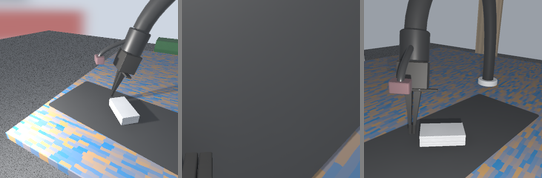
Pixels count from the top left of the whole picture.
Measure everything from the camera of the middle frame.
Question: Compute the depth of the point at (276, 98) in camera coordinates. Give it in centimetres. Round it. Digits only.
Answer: 17

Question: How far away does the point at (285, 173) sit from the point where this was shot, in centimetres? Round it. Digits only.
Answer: 17

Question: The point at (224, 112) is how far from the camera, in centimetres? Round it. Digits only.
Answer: 16

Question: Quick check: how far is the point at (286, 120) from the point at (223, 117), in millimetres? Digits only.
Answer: 52

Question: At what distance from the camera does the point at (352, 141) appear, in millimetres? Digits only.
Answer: 193

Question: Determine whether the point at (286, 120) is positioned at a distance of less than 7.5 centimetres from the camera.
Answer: no

